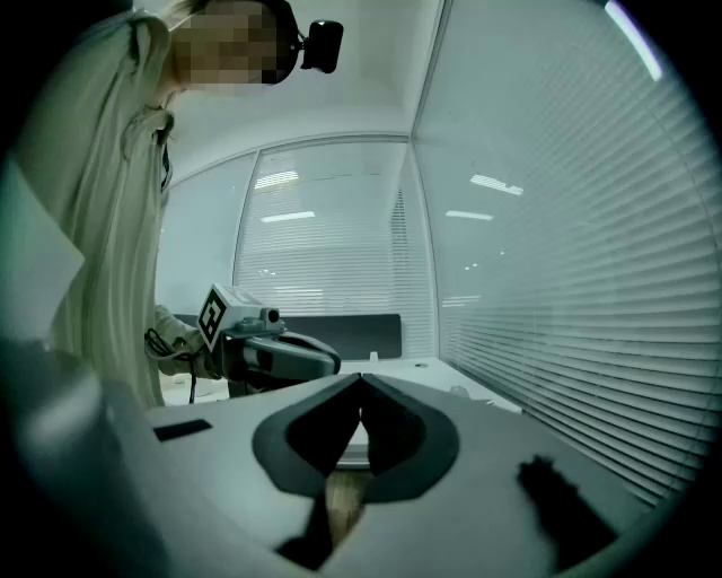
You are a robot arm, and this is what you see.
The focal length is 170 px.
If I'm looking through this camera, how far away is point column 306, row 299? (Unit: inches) 37.3
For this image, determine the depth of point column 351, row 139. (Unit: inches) 44.3
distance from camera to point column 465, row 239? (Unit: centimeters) 67.7
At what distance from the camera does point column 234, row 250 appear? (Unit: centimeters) 99.5
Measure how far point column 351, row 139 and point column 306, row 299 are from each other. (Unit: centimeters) 129.9
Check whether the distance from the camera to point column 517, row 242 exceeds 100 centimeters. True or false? false
